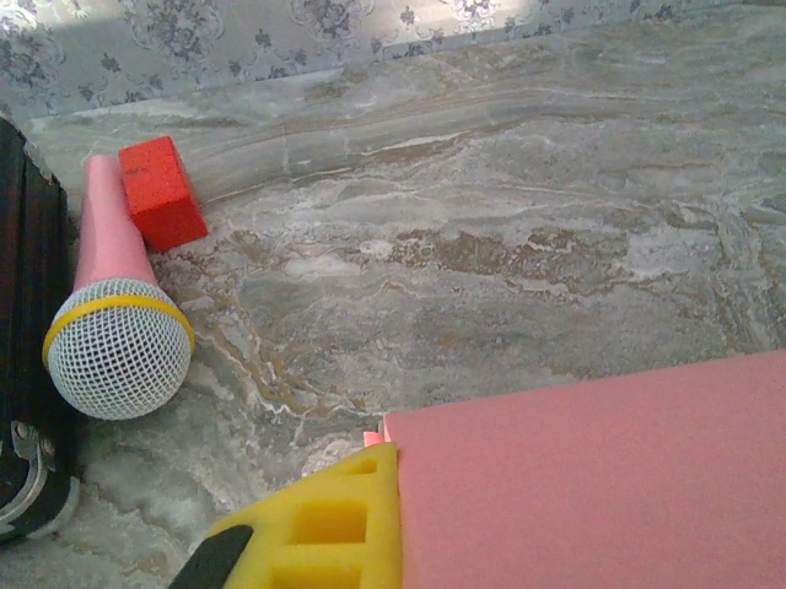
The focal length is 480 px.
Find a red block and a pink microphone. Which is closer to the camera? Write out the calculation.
Red block: pixel (162, 203), depth ~ 24.0 cm
Pink microphone: pixel (118, 344), depth ~ 17.1 cm
Compare the depths: 17.1 < 24.0
Answer: pink microphone
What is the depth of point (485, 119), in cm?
31.9
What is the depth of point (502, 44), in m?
0.377
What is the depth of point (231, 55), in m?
0.377
